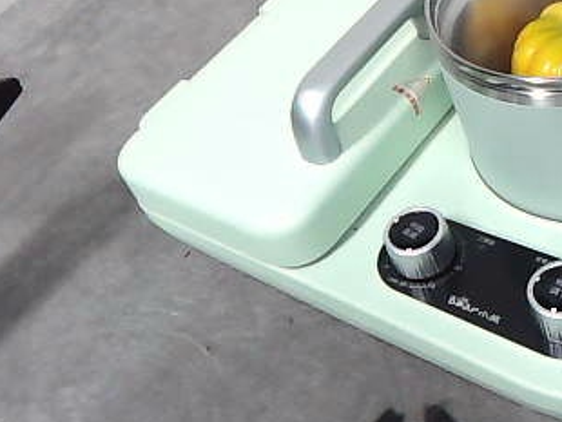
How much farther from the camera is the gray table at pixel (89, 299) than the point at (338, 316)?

5.5 inches

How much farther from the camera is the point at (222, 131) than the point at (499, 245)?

4.1 inches

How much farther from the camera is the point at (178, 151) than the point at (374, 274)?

3.5 inches

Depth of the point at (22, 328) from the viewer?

23.2 inches

